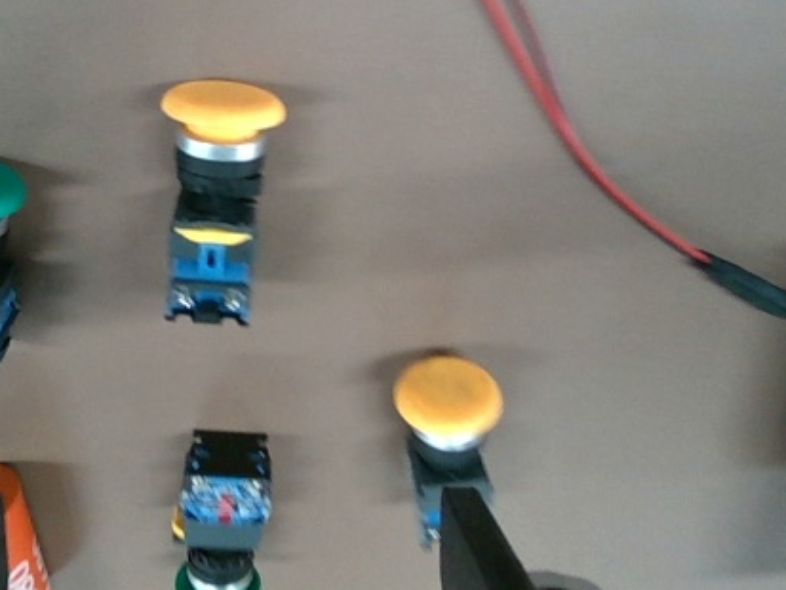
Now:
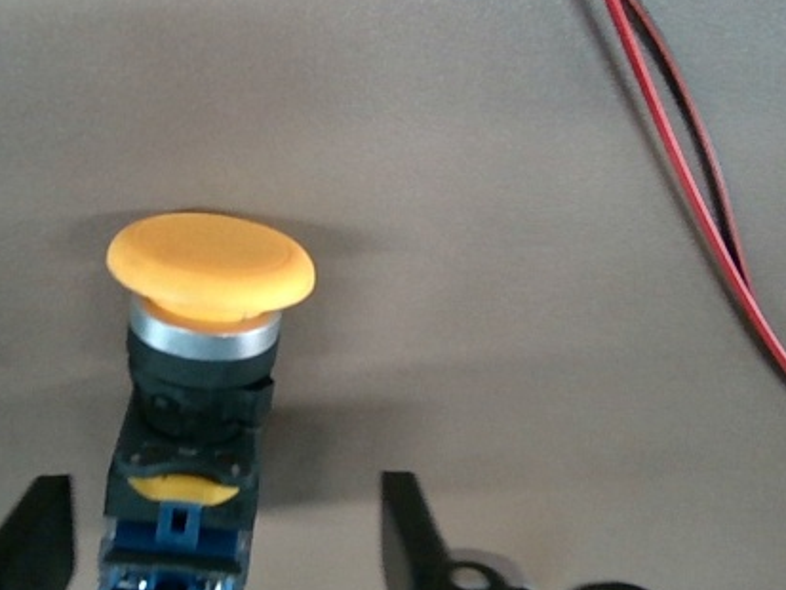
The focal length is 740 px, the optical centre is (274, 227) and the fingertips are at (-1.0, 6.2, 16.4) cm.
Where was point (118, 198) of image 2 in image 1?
[164, 74]
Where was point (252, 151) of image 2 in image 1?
[244, 40]
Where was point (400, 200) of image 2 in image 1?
[339, 68]
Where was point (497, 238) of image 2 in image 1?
[402, 91]
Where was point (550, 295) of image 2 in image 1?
[437, 126]
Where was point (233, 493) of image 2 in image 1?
[243, 239]
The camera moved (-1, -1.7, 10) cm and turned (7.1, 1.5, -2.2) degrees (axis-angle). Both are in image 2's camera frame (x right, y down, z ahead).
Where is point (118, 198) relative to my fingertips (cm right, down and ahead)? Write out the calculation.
Same point in image 1: (164, 74)
Lens distortion: small, but the shift is too small to rely on once the turn is undone
Depth ≈ 15.5 cm
Right of the camera = (x - centre x) * depth / focal length = (118 - 274) * 15.5 / 740 = -3.3 cm
Down from the camera = (y - centre y) * depth / focal length = (198 - 227) * 15.5 / 740 = -0.6 cm
From the fingertips = (right, down, depth) - fingertips = (-3.3, -0.6, 15.5) - (-1.0, 6.2, 16.4) = (-2.3, -6.8, -0.9) cm
Would closing now pinch that exact spot? no
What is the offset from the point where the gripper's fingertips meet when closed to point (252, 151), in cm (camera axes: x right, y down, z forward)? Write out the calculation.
Same point in image 1: (244, 40)
Lens distortion: small
Without the rotation = (244, 40) rotated by (-7.1, -1.5, 2.2) degrees = (231, 134)
Shift in x = 231 - 252 = -21 px
Pixels from centre = 231 - 274 = -43 px
Depth = (focal length * move right - pixels from centre * move ahead) / shift = (740 * (-1) - (-43) * 10) / (-21) = (-740 - (-430)) / (-21) = -310 / (-21) = 14.8 cm
Right of the camera = (x - centre x) * depth / focal length = (252 - 274) * 14.8 / 740 = -0.4 cm
Down from the camera = (y - centre y) * depth / focal length = (151 - 227) * 14.8 / 740 = -1.5 cm
From the fingertips = (right, down, depth) - fingertips = (-0.4, -1.5, 14.8) - (-1.0, 6.2, 16.4) = (0.6, -7.7, -1.6) cm
Would closing now pinch that exact spot? no
